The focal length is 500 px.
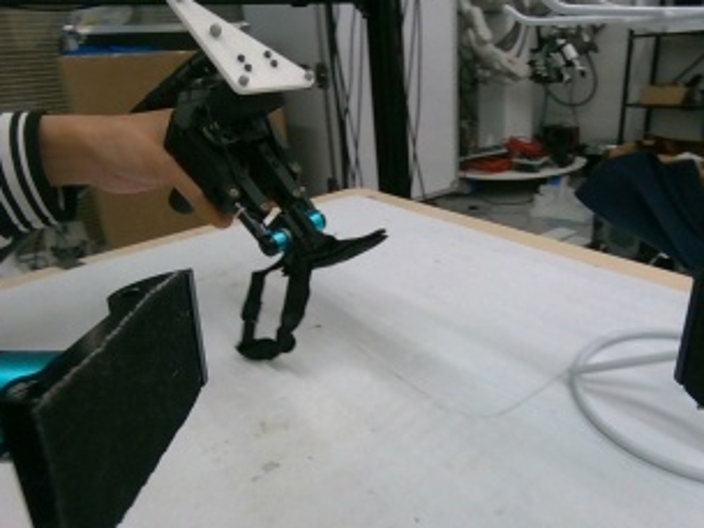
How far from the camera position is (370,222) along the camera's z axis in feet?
2.05

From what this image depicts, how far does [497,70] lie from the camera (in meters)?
2.78

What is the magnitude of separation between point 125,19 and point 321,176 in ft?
3.28

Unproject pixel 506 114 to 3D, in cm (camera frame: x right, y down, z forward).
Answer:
(94.8, -91.6, 300.8)

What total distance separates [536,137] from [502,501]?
10.878ft

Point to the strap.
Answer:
(285, 296)

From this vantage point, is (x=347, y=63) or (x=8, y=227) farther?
(x=347, y=63)

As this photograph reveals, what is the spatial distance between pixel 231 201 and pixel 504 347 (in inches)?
8.28

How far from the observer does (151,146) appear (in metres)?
0.35

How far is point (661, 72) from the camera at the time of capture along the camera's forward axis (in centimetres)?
288.1

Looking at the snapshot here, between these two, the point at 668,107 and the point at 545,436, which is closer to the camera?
the point at 545,436

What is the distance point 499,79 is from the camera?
9.432 ft

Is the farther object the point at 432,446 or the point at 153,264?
the point at 153,264

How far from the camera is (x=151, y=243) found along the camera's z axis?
2.165 feet

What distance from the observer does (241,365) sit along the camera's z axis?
36.0 cm

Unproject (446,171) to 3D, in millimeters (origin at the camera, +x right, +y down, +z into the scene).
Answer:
(522, -505, 2723)

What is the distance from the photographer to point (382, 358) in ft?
1.15

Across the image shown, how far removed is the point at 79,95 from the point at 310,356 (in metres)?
1.71
